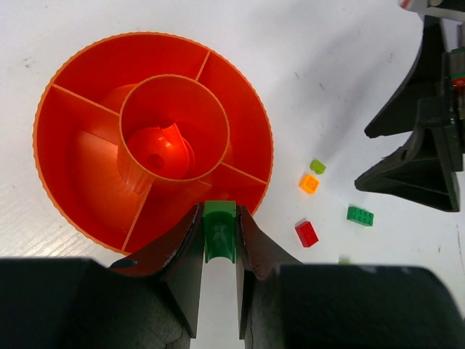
Operator: Suppose the central round cup and the green brick seen at <219, 233> traded spots. Would the central round cup then be nearer the camera than the green brick seen at <219, 233>?
(A) no
(B) yes
Robot: (B) yes
Operator: With a depth crop keeping only points closer than some threshold, which of the green brick seen at <219, 233> or the central round cup could be kept while the other is removed?
(A) the green brick
(B) the central round cup
Robot: (A) the green brick
